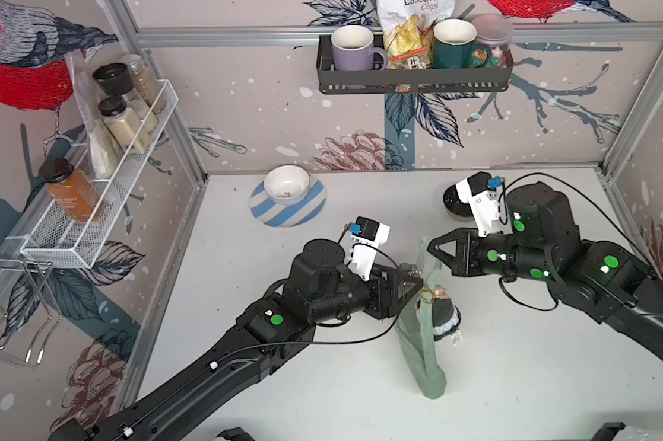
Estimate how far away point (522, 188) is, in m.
0.542
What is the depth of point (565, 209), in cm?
50.2
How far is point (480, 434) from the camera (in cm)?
80.2
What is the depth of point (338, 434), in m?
0.807
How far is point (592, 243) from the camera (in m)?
0.530
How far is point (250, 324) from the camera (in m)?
0.542
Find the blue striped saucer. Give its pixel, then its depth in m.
(270, 213), 1.133 m
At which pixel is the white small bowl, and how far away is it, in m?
(287, 184), 1.162 m
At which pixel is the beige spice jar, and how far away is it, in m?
(124, 125), 0.774 m
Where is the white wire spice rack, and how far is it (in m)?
(125, 135), 0.786 m
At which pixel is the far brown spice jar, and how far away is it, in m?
(150, 90), 0.874 m
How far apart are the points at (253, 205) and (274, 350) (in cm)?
69.6
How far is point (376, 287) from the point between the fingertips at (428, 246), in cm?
10.9
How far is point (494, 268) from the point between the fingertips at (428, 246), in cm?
12.8
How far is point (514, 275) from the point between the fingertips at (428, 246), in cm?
15.4
